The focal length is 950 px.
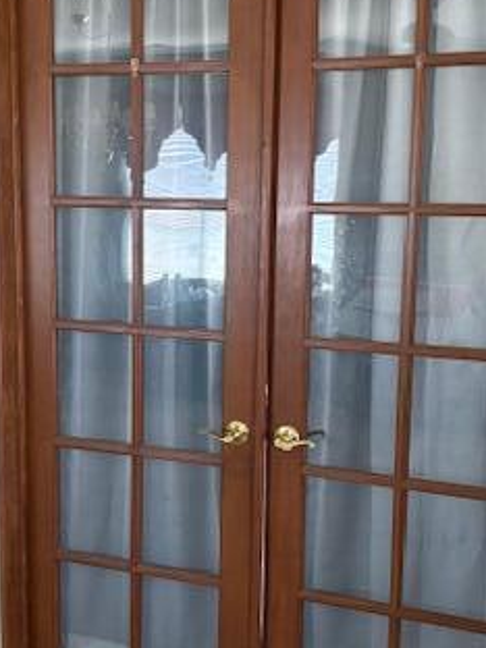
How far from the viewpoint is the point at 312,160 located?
246cm

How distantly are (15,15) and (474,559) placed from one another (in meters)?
1.91

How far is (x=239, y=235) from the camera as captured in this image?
2514 mm

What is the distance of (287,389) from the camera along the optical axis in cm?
254

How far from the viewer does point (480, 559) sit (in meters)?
2.40

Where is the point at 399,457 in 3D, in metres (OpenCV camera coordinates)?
(0.40, 0.35, 2.43)

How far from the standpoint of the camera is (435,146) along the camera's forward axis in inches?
92.2

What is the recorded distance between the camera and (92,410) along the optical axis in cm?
276

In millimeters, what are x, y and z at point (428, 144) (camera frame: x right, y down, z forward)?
(456, -439, 2345)

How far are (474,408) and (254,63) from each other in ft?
3.41

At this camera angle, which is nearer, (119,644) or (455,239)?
(455,239)

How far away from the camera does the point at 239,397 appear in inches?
101

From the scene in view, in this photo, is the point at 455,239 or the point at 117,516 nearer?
the point at 455,239

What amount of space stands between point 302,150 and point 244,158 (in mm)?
153

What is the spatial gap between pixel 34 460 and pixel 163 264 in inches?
28.5

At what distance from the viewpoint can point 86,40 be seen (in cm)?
264

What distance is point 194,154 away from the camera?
8.41 feet

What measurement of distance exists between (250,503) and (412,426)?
0.51 meters

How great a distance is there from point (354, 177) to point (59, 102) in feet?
2.84

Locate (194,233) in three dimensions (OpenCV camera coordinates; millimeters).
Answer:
(-131, -243, 2586)
